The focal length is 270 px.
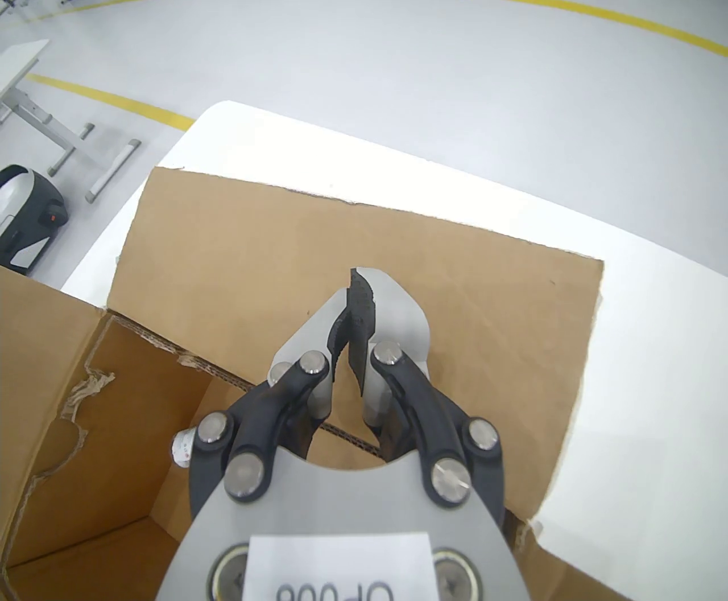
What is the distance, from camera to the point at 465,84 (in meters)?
1.17

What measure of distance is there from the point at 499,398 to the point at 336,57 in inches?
74.10

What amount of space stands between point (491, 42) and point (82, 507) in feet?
6.54

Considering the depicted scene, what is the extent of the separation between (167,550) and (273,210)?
1.242 feet

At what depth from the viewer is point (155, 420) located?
0.915 ft

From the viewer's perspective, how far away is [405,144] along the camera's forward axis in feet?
3.73

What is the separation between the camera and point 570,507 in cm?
22.1

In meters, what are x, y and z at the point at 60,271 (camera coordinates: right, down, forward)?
(-1.557, -0.133, 1.413)

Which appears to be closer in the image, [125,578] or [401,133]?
[125,578]

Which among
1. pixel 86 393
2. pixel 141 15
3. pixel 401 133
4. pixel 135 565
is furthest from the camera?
pixel 141 15

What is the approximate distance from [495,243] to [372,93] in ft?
4.85

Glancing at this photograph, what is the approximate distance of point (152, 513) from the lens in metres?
0.31

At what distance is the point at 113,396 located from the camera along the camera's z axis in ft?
0.76

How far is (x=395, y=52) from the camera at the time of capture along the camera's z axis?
52.68 inches

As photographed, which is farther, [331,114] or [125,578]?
[331,114]

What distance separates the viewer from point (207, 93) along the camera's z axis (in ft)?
5.20

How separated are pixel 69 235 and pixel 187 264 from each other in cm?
198.2

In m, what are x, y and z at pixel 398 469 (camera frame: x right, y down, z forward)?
(0.011, 0.040, 0.061)

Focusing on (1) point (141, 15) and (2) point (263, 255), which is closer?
(2) point (263, 255)

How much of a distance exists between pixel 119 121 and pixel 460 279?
2.53 metres

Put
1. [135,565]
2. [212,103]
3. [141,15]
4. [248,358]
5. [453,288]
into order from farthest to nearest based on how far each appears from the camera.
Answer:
[141,15] > [212,103] > [135,565] > [248,358] > [453,288]

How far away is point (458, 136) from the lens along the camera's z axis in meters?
1.09

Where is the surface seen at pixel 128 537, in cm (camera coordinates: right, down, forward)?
(-23.3, 25.8, 27.0)
